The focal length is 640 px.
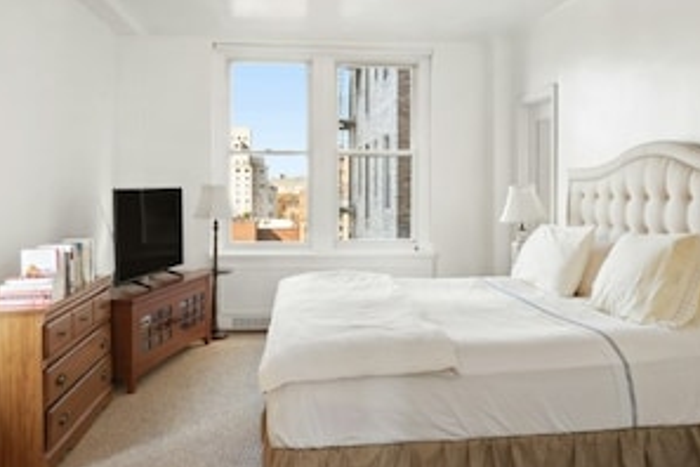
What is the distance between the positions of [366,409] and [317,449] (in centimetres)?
21

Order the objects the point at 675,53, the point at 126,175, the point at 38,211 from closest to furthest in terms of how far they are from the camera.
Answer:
the point at 675,53, the point at 38,211, the point at 126,175

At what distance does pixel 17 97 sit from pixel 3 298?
4.03ft

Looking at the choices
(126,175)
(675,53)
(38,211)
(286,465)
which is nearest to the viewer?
(286,465)

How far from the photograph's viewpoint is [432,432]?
2250mm

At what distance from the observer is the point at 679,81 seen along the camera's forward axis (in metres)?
3.10

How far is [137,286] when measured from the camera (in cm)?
429

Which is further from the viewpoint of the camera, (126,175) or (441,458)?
(126,175)

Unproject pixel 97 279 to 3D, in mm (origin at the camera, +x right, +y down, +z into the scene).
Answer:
(-1494, 263, 3804)

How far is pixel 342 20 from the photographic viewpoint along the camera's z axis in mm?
4922

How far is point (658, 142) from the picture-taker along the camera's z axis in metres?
3.15

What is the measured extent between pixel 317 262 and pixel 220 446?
8.49ft

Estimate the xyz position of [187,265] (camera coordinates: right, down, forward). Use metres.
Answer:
(-1.45, 0.27, 5.69)

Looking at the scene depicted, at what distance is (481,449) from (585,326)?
2.13ft

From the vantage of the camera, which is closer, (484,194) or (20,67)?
(20,67)

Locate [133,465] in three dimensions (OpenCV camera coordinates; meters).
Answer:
(-1.00, 1.07, 3.02)

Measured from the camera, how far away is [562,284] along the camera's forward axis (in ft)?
11.0

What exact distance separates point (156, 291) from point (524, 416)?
9.27ft

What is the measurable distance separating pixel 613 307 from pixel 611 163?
1.20 m

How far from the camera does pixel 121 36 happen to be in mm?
5420

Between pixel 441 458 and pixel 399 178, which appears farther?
pixel 399 178

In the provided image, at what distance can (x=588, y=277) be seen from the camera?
3411mm

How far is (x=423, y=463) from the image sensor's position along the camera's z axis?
224cm
